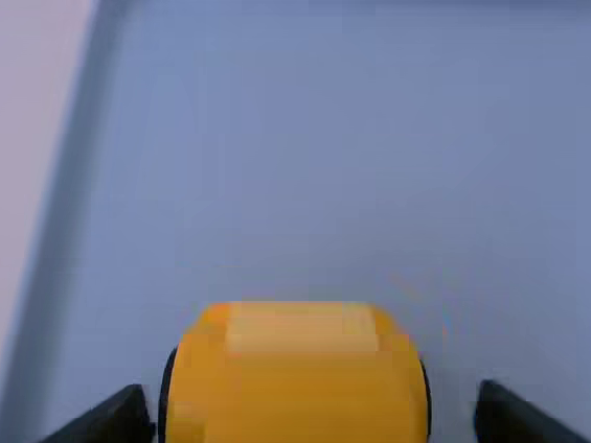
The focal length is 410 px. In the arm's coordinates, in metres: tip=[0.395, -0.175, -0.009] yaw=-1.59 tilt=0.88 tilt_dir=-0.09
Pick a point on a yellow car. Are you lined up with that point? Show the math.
Yellow car: at (297, 418)
Spot straight below the gripper: (312, 405)
Error right in the picture ≈ -0.005 m
Error up in the picture ≈ -0.004 m
Picture right, in the arm's axes = (cos(yaw), sin(yaw)) = (cos(-1.59), sin(-1.59)) = (-0.019, -1.000)
Picture up, in the arm's axes = (-sin(yaw), cos(yaw)) = (1.000, -0.019)
Move = error right × picture right + error up × picture up = -0.005 × (-0.019, -1.000) + (-0.004) × (1.000, -0.019) = (-0.004, 0.005) m
Target = tip + move = (0.395, -0.175) + (-0.004, 0.005) = (0.391, -0.170) m
Distance to move = √((-0.004)² + 0.005²) = 0.006 m
Lined up (within 0.02 m)? 0.006 < 0.02, so yes
